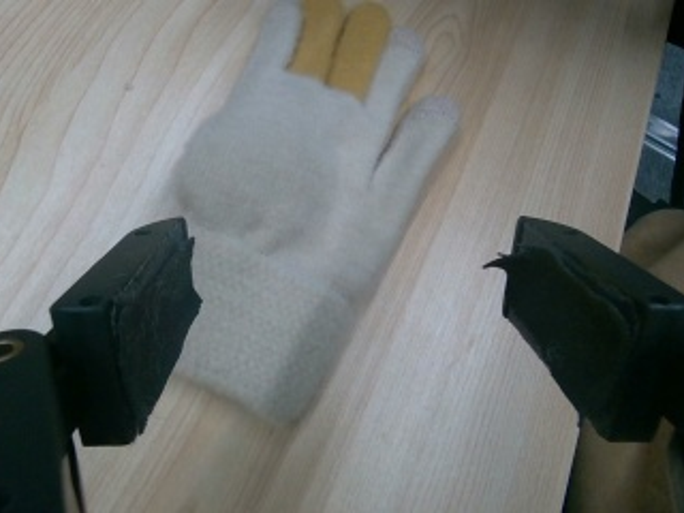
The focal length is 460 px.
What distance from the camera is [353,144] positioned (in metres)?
0.197

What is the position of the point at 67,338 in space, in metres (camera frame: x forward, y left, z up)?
(0.068, 0.042, -0.012)

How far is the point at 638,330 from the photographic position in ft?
0.236

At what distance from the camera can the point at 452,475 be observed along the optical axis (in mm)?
170

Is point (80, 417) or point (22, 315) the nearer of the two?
point (80, 417)

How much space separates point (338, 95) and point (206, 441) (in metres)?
0.147

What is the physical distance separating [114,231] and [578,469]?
8.22 inches

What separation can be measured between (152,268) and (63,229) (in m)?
0.115

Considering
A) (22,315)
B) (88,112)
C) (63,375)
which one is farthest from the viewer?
(88,112)

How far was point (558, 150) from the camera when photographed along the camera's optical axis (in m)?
0.234

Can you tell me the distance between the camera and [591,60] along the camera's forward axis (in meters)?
0.262

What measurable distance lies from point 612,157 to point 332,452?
0.199 m

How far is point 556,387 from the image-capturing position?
19.0 cm

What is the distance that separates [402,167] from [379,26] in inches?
2.93

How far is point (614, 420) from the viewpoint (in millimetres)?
78

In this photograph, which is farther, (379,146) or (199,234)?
(379,146)

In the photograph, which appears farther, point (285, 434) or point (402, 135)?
point (402, 135)

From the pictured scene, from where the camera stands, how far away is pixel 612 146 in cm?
24.2

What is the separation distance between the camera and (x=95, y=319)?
6.7 cm

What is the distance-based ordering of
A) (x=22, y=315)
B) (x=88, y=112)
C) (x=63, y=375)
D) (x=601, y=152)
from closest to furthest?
(x=63, y=375), (x=22, y=315), (x=88, y=112), (x=601, y=152)

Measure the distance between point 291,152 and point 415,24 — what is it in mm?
123

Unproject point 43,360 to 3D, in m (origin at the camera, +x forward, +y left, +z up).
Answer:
(0.065, 0.043, -0.015)

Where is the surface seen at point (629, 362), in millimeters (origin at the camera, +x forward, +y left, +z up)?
(74, -44, -16)
